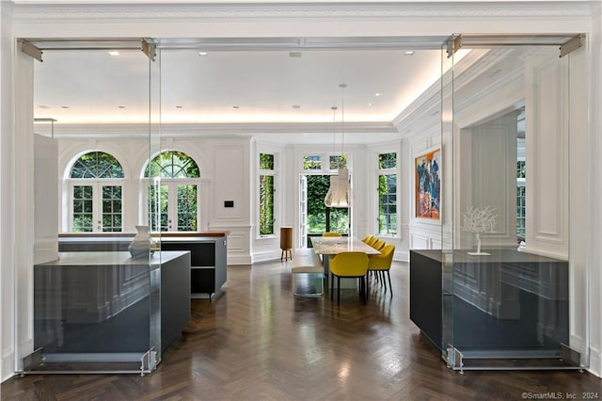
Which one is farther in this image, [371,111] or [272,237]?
[272,237]

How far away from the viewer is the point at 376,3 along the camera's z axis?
9.89 feet

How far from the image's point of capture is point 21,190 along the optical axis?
3.04 metres

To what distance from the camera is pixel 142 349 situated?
310 cm

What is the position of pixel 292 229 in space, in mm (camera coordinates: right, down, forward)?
(-230, 740, 9000)

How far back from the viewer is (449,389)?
2707 mm

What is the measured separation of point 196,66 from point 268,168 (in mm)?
4576

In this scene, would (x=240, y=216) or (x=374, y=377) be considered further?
(x=240, y=216)

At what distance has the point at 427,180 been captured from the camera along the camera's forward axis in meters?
7.68

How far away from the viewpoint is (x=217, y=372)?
299 centimetres

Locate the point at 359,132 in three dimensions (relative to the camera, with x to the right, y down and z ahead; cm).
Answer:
(138, -160, 820)

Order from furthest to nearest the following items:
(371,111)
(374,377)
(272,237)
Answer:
(272,237)
(371,111)
(374,377)

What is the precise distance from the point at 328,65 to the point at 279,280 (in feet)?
12.9

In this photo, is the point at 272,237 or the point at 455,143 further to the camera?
the point at 272,237

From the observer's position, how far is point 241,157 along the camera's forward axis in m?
8.55

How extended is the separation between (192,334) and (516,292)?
10.9 feet

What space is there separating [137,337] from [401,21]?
12.0 feet

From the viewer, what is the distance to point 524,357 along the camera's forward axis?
124 inches

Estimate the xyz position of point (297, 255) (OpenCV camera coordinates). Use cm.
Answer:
(-6, 97, 618)

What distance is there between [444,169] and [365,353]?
1980mm

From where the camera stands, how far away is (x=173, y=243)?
5.23 metres

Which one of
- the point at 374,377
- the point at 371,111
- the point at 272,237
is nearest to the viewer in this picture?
the point at 374,377

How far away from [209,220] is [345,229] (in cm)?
451
